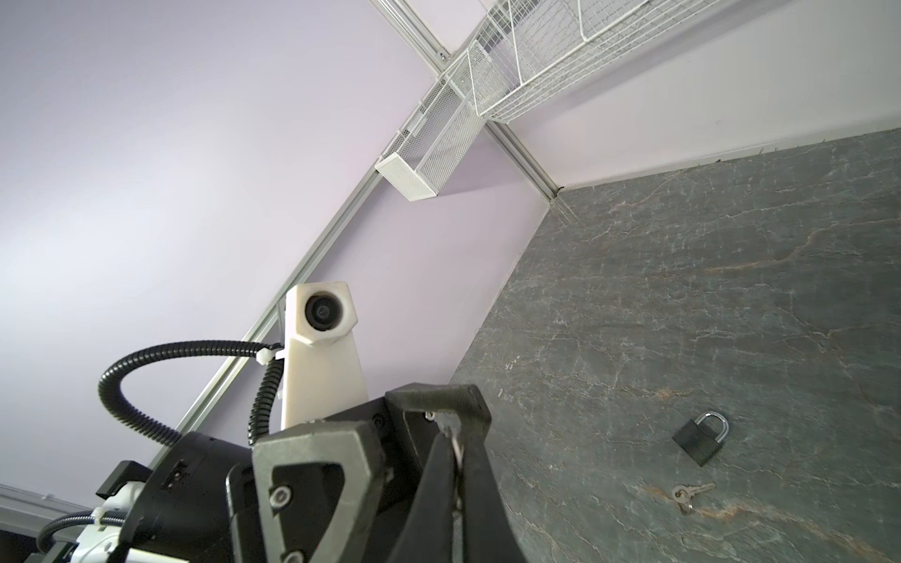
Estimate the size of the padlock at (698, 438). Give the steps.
Actual size ≈ 5.2 cm
Endpoints: (686, 452), (722, 415)
Size in pixels = √((722 − 686)² + (452 − 415)²) = 52 px
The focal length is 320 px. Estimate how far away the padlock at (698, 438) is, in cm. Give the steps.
Distance = focal length × actual size ÷ size in pixels = 320 × 5.2 ÷ 52 = 32.0 cm
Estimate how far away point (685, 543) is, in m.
0.295
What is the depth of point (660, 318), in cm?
43.4
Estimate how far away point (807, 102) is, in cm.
41.0
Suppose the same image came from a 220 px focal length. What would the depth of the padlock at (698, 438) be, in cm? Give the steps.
Distance = focal length × actual size ÷ size in pixels = 220 × 5.2 ÷ 52 = 22.0 cm
